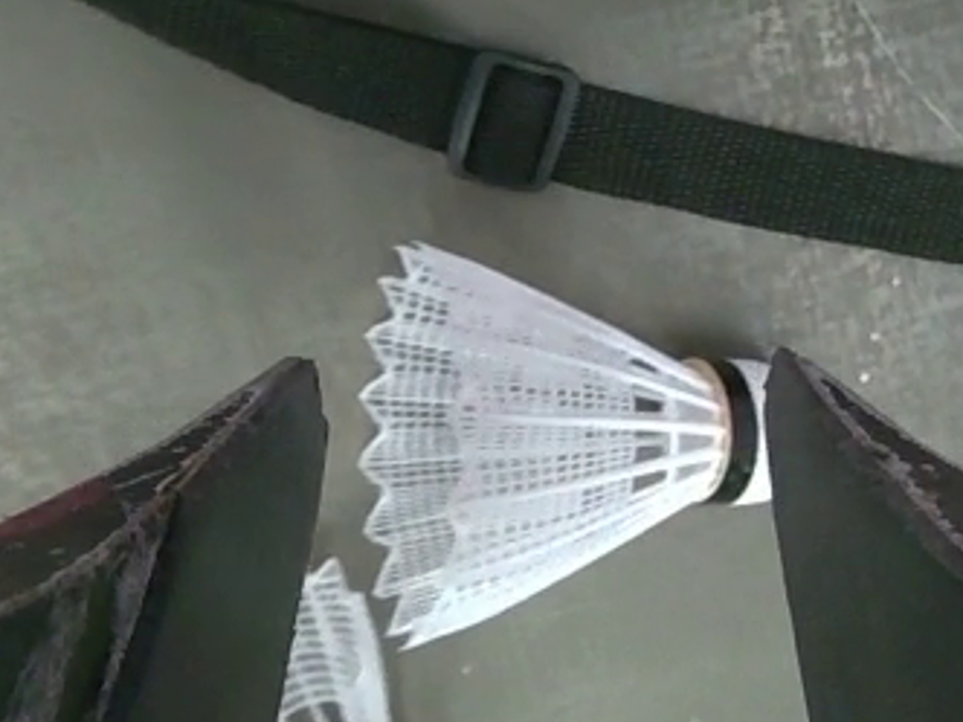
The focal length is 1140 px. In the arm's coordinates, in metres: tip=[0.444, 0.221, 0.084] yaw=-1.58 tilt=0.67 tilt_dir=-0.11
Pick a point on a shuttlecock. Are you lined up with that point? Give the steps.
Shuttlecock: pixel (538, 436)
Going straight down, the gripper lands at: (525, 284)
Offset right in the picture ~ 0.001 m
Offset up in the picture ~ -0.022 m
Picture right, in the arm's axes = (cos(yaw), sin(yaw)) = (cos(-1.58), sin(-1.58)) = (-0.009, -1.000)
Picture up, in the arm's axes = (-sin(yaw), cos(yaw)) = (1.000, -0.009)
Move = offset right * picture right + offset up * picture up = 0.001 * (-0.009, -1.000) + (-0.022) * (1.000, -0.009) = (-0.022, -0.001) m
Target = tip + move = (0.444, 0.221) + (-0.022, -0.001) = (0.422, 0.220) m
Length of the move = sqrt((-0.022)**2 + (-0.001)**2) = 0.022 m
Lined up (within 0.02 m)? 0.022 >= 0.02, so no
